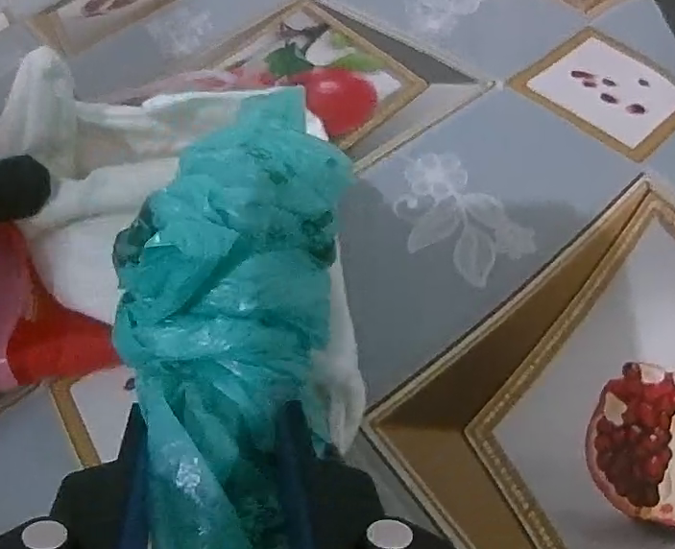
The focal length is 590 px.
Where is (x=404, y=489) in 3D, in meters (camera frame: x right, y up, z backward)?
(0.017, -0.051, -0.136)

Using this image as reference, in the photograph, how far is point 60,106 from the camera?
16.1 cm

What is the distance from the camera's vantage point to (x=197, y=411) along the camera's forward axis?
101 millimetres

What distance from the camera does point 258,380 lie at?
106mm

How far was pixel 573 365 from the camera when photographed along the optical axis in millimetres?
148

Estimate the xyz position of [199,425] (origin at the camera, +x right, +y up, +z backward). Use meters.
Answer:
(-0.024, -0.027, -0.101)

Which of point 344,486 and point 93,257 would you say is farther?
point 93,257

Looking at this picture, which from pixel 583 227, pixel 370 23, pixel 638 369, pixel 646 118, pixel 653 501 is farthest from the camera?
pixel 370 23

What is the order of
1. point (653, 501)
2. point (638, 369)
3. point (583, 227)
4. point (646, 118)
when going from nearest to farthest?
point (653, 501), point (638, 369), point (583, 227), point (646, 118)

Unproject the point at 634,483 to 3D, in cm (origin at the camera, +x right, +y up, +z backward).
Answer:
(7.4, -4.9, -12.6)

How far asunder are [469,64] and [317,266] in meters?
0.157

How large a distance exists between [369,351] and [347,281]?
2.5 cm

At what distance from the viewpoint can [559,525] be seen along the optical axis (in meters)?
0.124

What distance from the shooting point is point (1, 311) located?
0.488ft

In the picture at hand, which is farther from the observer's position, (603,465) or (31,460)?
(31,460)

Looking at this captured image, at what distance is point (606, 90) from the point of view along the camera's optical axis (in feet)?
0.699

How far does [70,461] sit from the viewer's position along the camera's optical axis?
0.499 ft

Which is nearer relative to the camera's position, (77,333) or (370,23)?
(77,333)

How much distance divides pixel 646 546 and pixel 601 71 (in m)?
0.182

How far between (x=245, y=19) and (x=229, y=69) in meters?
0.050

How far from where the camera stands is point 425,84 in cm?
23.0

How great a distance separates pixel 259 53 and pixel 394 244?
0.138 metres
